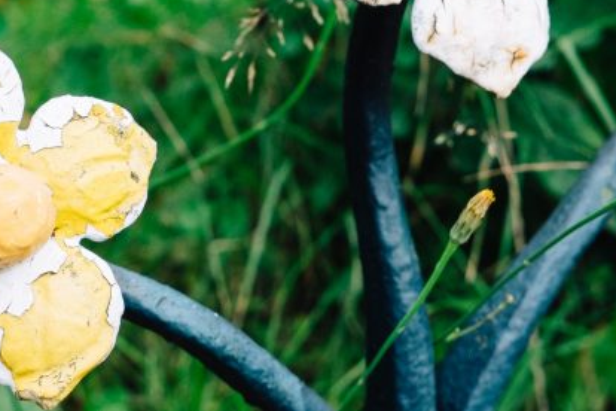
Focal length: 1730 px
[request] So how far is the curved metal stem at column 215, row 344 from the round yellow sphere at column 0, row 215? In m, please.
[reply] 0.074
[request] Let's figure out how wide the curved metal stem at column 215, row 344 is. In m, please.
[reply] 0.013
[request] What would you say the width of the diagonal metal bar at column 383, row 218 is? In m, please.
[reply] 0.014
